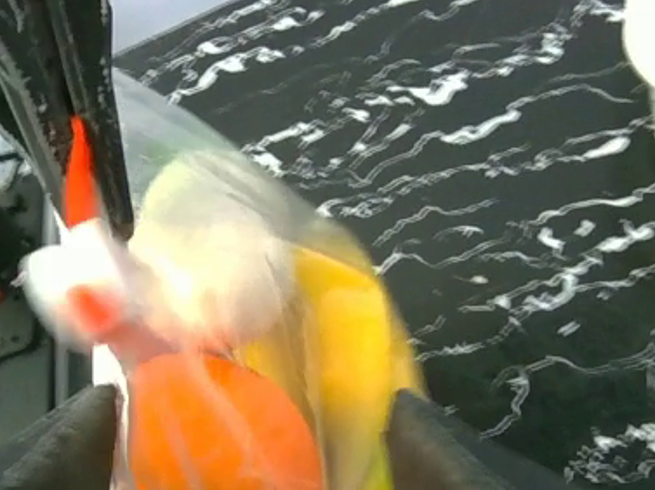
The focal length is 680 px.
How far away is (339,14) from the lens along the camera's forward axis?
2.049 feet

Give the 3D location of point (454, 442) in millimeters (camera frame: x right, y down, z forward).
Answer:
(20, 31, 108)

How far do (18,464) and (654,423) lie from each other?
0.330 metres

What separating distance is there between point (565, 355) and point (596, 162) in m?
0.137

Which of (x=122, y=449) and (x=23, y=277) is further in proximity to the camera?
(x=23, y=277)

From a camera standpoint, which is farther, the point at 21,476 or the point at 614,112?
the point at 614,112

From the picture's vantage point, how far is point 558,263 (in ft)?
1.356

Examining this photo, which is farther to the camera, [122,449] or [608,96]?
[608,96]

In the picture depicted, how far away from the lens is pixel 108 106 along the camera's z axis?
150 millimetres

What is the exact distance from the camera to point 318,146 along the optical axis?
1.738 ft

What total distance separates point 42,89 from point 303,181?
373mm

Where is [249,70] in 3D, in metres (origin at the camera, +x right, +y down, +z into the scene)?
(-0.070, -0.154, 0.615)

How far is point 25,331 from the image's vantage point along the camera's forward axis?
0.491 meters

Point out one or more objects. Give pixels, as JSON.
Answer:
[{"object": "white slider", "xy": [82, 278]}, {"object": "bag", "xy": [247, 461]}]

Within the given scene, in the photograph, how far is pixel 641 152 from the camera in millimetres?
446

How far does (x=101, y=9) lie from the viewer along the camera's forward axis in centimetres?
14.5

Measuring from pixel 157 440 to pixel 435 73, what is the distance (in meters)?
0.450

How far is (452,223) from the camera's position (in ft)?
1.484
